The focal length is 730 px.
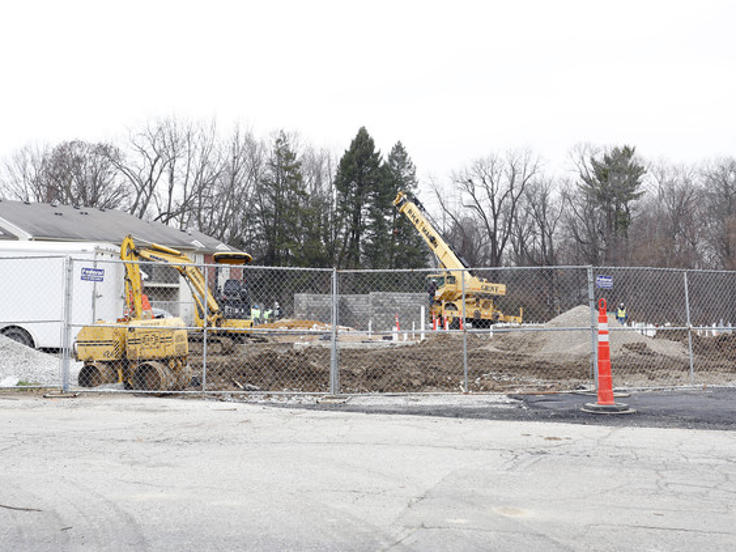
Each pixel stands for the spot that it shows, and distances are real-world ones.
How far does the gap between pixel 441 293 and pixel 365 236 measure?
32.5 m

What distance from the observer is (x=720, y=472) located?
20.2ft

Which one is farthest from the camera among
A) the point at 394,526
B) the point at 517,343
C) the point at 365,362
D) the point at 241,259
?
the point at 517,343

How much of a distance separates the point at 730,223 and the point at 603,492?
54.7m

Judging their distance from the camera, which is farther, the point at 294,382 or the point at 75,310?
the point at 75,310

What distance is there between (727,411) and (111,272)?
14786 mm

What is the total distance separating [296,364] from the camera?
15.1 m

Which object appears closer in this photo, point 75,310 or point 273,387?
point 273,387

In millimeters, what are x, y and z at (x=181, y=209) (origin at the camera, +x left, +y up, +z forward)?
(15122, 5340, 58656)

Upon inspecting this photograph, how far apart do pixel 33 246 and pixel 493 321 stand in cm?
1813

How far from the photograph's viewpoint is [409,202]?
32.5 m

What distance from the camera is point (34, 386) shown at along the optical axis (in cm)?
1156

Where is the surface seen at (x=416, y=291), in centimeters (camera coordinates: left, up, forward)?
(-279, -87, 4227)

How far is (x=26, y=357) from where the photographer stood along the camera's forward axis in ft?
46.7

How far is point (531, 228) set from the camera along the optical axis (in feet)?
221

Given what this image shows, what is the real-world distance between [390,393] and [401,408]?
6.47 feet

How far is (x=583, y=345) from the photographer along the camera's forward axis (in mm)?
20130

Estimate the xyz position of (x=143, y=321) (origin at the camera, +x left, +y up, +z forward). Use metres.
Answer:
(3.83, -0.77, 12.34)

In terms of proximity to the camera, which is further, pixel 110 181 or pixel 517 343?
pixel 110 181

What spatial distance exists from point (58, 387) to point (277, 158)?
49.7 m

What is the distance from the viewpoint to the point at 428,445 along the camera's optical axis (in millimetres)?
7378

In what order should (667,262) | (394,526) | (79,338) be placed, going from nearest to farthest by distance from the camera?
1. (394,526)
2. (79,338)
3. (667,262)

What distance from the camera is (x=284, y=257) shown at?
58.5 m
